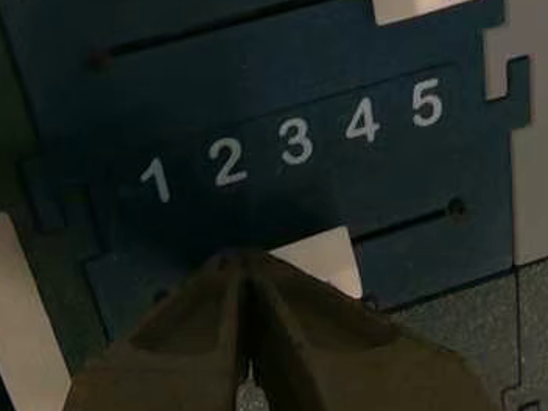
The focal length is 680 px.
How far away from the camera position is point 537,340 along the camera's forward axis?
185 mm

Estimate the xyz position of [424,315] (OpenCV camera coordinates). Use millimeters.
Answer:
(36, 26, 170)

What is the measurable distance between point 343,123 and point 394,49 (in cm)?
1.8

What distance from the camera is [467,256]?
0.547ft

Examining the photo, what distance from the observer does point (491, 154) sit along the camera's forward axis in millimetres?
157

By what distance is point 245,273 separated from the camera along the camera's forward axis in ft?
0.378

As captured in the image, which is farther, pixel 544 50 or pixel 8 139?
pixel 544 50

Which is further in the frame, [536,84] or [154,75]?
[536,84]

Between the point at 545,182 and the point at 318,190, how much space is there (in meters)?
0.057

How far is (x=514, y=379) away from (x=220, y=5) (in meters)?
0.128

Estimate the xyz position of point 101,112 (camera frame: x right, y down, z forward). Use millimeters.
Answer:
(-33, -18, 124)

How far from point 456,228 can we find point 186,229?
6.4cm

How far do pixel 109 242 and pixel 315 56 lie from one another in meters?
0.056

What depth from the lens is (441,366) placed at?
0.082m

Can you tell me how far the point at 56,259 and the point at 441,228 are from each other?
0.283 feet

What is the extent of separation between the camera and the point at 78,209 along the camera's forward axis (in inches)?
5.16

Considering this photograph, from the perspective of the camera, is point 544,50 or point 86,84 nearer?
point 86,84

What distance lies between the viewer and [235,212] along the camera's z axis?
142mm

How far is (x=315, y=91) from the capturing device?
13.6 centimetres

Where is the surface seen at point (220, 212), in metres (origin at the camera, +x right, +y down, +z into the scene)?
(-0.012, 0.001, 0.141)

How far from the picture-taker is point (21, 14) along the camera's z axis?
11.3cm
